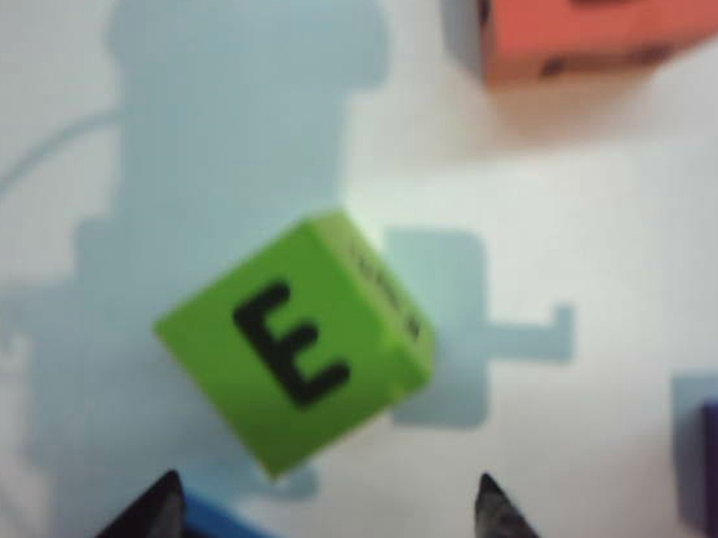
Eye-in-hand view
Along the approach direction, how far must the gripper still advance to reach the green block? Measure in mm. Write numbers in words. forty-eight millimetres
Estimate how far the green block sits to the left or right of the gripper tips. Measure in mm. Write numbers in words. left nine millimetres
